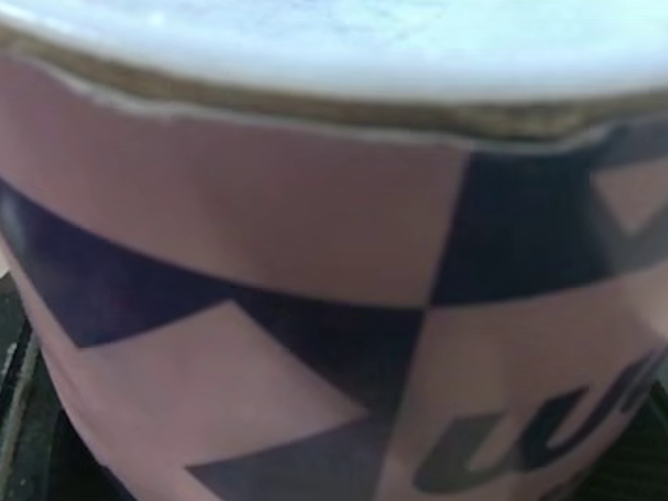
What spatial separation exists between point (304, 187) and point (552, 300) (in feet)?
0.064

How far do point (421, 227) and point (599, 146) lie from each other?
1.1 centimetres

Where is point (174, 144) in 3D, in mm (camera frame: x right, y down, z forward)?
(-9, -6, 40)

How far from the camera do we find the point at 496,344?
0.173 ft

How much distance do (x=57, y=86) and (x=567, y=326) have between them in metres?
0.037

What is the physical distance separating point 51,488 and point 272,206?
3.2cm

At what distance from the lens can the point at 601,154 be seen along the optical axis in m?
0.043

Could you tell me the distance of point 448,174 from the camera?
0.136ft

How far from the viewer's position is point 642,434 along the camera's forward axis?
6.9cm

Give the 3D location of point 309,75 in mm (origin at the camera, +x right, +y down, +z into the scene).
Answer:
(-1, -9, 38)

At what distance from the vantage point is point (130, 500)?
63 mm

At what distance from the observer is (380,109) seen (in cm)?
3.9

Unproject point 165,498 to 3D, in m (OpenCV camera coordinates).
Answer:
(-0.014, 0.020, 0.059)

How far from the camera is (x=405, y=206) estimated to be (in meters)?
0.043

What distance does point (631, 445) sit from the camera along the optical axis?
0.231ft

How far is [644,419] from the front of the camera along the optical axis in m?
0.069
